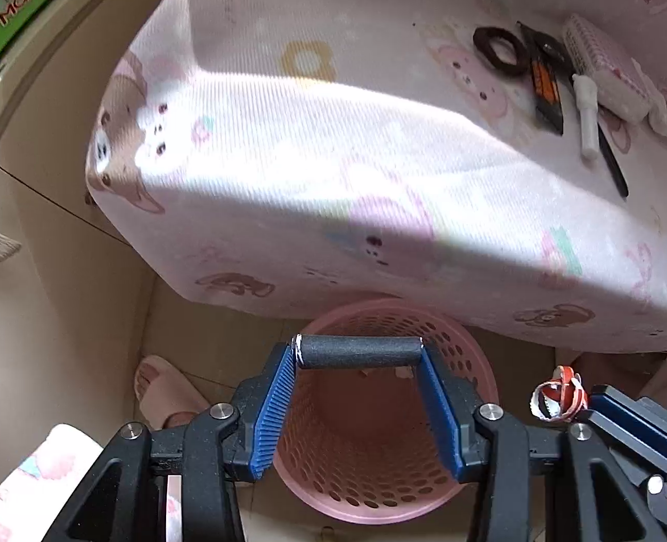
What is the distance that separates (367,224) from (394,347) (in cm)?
4.9

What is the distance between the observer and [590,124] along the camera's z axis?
0.355 ft

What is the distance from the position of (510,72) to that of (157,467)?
214 millimetres

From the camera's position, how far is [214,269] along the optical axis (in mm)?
241

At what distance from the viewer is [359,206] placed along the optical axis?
10.2 centimetres

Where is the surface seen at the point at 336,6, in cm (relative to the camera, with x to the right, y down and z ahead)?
(-0.1, -14.1, 12.6)

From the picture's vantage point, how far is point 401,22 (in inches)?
5.00

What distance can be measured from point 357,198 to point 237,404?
75mm

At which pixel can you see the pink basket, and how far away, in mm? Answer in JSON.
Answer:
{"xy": [387, 446], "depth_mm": 428}

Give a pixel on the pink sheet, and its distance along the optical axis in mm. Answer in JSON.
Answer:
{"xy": [356, 157], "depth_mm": 107}

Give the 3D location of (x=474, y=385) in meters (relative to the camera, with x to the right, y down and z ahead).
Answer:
(0.158, 0.131, 0.317)

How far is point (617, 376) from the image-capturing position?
1.136 ft

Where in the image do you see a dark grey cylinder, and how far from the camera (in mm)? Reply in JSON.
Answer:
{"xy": [359, 351], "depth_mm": 118}

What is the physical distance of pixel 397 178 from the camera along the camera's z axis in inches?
4.15

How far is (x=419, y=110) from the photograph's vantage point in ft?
0.372

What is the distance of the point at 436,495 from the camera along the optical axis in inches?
10.62

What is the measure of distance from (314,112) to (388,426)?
19.34 inches

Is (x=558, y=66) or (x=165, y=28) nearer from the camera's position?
(x=165, y=28)

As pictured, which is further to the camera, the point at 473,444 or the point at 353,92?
the point at 353,92

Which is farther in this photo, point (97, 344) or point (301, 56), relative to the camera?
point (97, 344)
